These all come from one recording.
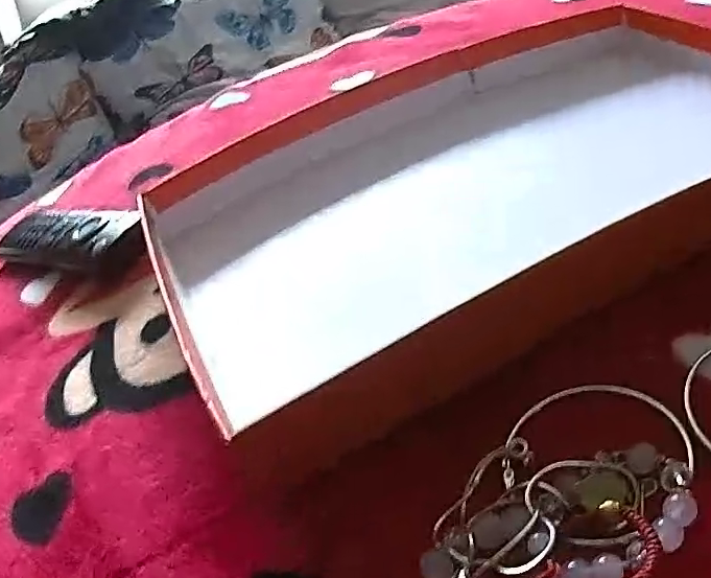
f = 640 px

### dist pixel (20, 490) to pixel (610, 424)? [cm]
21.6

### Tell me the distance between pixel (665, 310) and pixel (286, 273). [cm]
14.3

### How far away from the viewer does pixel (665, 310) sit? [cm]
18.2

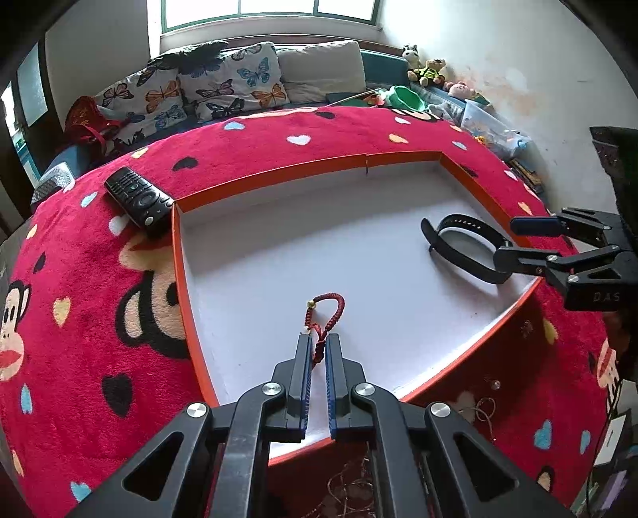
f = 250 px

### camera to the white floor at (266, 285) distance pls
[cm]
16.5

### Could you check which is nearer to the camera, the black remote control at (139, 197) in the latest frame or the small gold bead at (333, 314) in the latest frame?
small gold bead

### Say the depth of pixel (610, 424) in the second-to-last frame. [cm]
15.6

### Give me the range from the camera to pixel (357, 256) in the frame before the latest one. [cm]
24.9

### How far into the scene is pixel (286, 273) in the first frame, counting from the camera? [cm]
25.5

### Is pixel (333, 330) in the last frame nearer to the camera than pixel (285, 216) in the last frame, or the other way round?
pixel (333, 330) in the last frame

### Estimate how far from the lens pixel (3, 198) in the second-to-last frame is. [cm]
145.4

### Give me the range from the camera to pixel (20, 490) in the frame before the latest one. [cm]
22.1

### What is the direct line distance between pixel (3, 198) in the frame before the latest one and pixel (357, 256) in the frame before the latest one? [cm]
152.6

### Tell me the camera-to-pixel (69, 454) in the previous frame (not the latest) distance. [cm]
22.7

